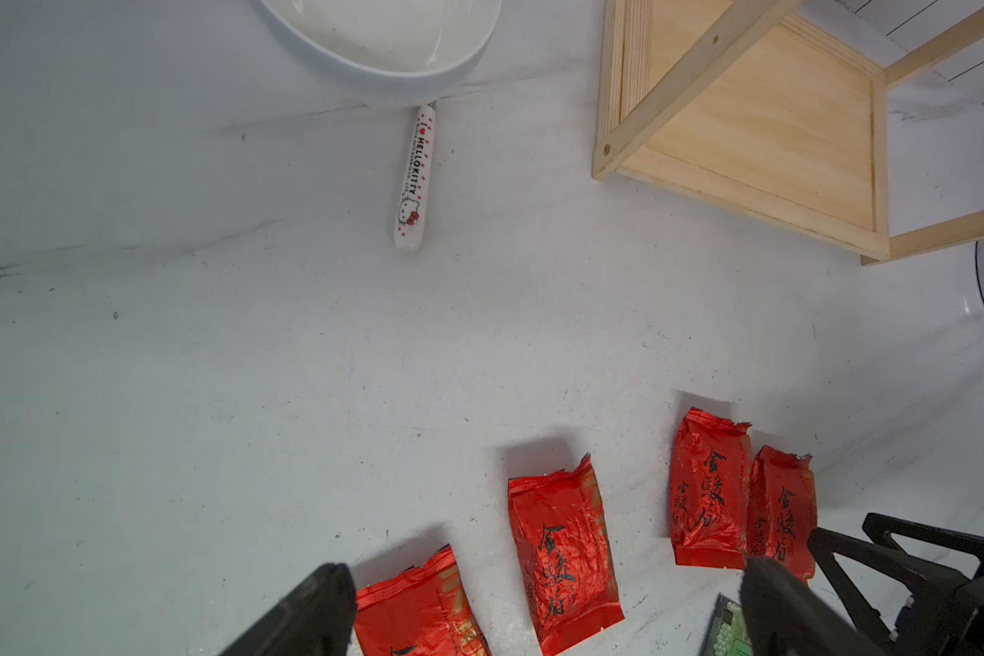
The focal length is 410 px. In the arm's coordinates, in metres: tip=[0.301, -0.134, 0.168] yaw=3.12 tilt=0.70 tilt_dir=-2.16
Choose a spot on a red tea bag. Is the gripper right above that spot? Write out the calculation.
Red tea bag: pixel (554, 504)
Where the gripper would land: (424, 467)
Offset right in the image ≈ 0.069 m
Offset up in the image ≈ -0.021 m
Image right, in the arm's axes = (cos(yaw), sin(yaw)) = (cos(3.12), sin(3.12)) = (-1.000, 0.022)
Image up, in the arm's axes = (-sin(yaw), cos(yaw)) = (-0.022, -1.000)
Move = offset right × image right + offset up × image up = 0.069 × (-1.000, 0.022) + (-0.021) × (-0.022, -1.000) = (-0.069, 0.023) m
Target = tip + move = (0.301, -0.134) + (-0.069, 0.023) = (0.232, -0.111) m
Length of the move = √((-0.069)² + 0.023²) = 0.073 m
Lined up (within 0.02 m)? 0.073 ≥ 0.02, so no
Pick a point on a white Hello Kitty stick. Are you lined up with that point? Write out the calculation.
White Hello Kitty stick: pixel (414, 193)
Where the gripper would land: (424, 467)
Offset right in the image ≈ -0.010 m
Offset up in the image ≈ 0.145 m
Image right, in the arm's axes = (cos(yaw), sin(yaw)) = (cos(3.12), sin(3.12)) = (-1.000, 0.022)
Image up, in the arm's axes = (-sin(yaw), cos(yaw)) = (-0.022, -1.000)
Move = offset right × image right + offset up × image up = -0.010 × (-1.000, 0.022) + 0.145 × (-0.022, -1.000) = (0.007, -0.145) m
Target = tip + move = (0.301, -0.134) + (0.007, -0.145) = (0.308, -0.279) m
Length of the move = √(0.007² + (-0.145)²) = 0.145 m
Lined up (within 0.02 m)? 0.145 ≥ 0.02, so no
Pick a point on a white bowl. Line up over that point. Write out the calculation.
White bowl: pixel (389, 31)
Where the gripper would land: (424, 467)
Offset right in the image ≈ -0.026 m
Offset up in the image ≈ 0.237 m
Image right, in the arm's axes = (cos(yaw), sin(yaw)) = (cos(3.12), sin(3.12)) = (-1.000, 0.022)
Image up, in the arm's axes = (-sin(yaw), cos(yaw)) = (-0.022, -1.000)
Move = offset right × image right + offset up × image up = -0.026 × (-1.000, 0.022) + 0.237 × (-0.022, -1.000) = (0.021, -0.238) m
Target = tip + move = (0.301, -0.134) + (0.021, -0.238) = (0.322, -0.372) m
Length of the move = √(0.021² + (-0.238)²) = 0.239 m
Lined up to begin with (within 0.02 m)? 0.239 ≥ 0.02, so no
